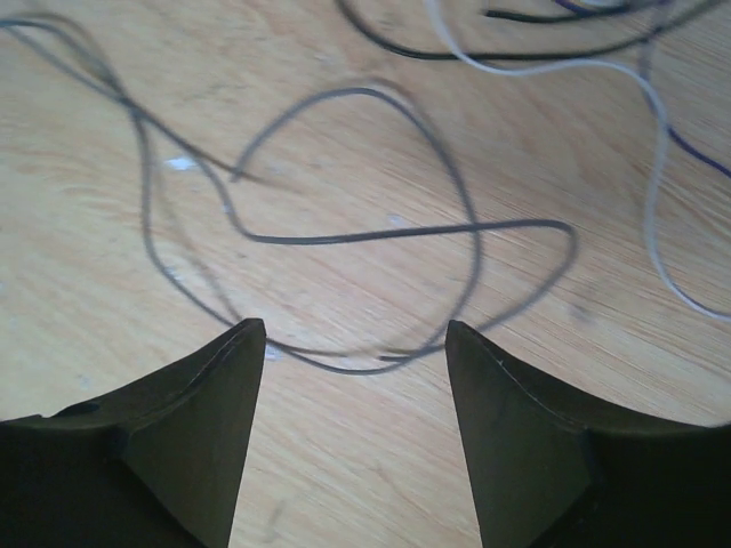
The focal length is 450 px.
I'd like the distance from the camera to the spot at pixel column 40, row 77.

0.248 meters

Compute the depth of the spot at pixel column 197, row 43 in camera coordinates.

0.225 meters

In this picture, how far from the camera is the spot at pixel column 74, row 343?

0.291 meters

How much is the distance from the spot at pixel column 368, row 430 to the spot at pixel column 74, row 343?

0.200 meters

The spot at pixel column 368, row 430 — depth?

0.261 meters

